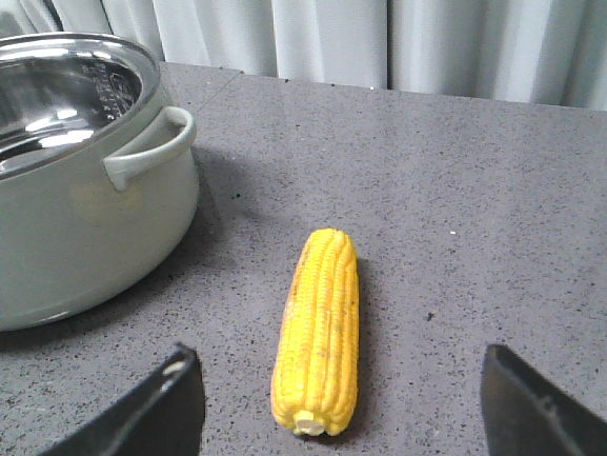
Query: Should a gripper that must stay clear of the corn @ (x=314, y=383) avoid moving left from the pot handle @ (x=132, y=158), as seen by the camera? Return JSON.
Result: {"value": "no"}
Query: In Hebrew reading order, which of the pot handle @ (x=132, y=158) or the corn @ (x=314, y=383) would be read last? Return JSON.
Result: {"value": "the pot handle"}
